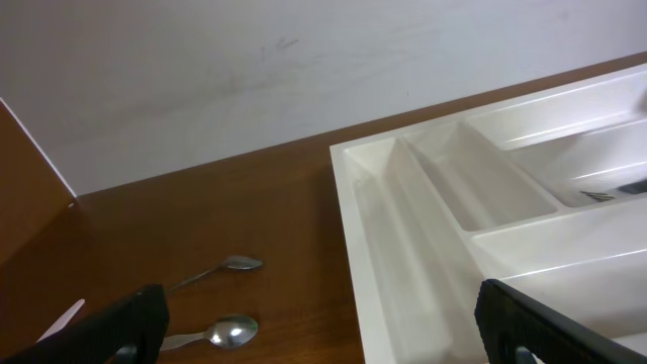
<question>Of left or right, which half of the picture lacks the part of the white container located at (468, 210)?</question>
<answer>left</answer>
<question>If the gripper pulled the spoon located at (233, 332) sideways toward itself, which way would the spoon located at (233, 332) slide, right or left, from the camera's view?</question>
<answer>right</answer>
